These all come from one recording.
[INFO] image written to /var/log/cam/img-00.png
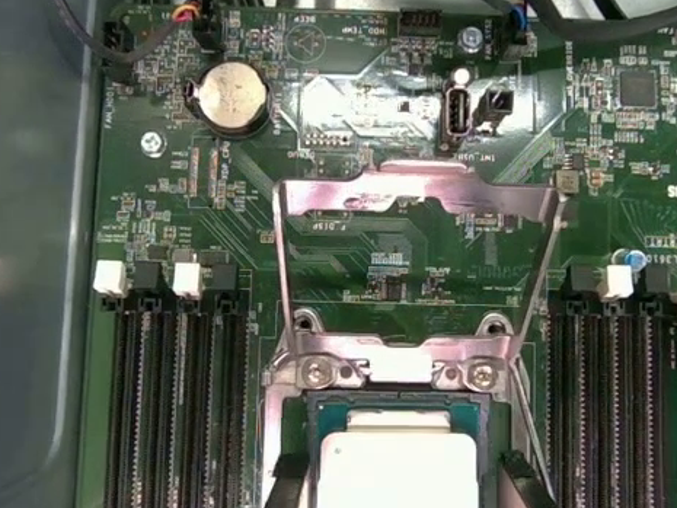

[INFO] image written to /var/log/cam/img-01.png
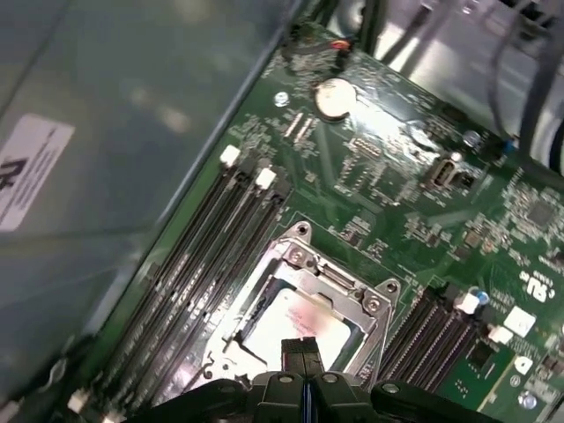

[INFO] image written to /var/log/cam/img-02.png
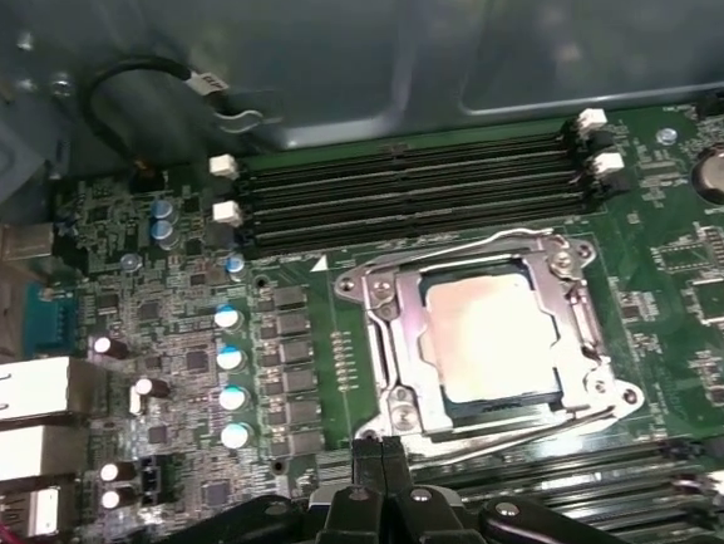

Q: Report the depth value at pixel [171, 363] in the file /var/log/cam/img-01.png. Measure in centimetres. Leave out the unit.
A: 18.9
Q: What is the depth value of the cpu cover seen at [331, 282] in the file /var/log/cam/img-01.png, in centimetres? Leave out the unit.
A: 18.0
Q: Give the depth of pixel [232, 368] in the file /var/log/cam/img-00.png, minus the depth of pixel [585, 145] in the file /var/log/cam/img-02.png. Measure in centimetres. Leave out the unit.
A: -3.0
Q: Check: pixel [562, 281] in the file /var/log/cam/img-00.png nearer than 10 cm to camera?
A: No
